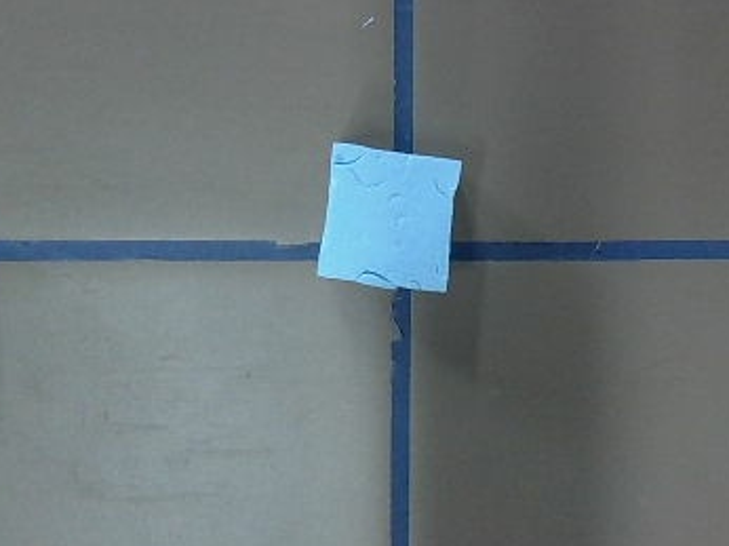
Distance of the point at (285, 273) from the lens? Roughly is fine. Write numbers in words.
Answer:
Fifty centimetres
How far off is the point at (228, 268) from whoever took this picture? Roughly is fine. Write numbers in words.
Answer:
Fifty centimetres
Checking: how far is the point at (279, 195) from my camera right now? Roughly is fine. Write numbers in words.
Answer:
Fifty centimetres
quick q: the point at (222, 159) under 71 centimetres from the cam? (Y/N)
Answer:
Y
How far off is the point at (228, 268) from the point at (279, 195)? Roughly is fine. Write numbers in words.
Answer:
Five centimetres
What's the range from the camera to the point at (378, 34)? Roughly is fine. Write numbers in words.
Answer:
Forty-nine centimetres
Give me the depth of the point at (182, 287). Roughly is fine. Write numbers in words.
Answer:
Fifty centimetres
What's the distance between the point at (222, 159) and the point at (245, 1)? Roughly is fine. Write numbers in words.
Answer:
Eight centimetres
